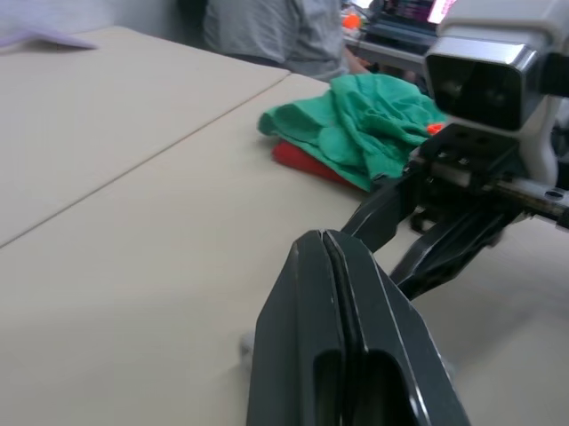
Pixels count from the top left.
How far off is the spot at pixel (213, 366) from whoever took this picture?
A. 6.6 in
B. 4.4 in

A

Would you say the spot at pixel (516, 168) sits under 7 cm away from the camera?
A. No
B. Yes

A

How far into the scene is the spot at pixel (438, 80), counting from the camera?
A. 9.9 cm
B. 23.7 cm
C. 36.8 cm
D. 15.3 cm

D

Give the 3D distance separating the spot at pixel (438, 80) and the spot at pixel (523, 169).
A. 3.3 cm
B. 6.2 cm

B

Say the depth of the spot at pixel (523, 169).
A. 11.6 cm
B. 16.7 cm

B

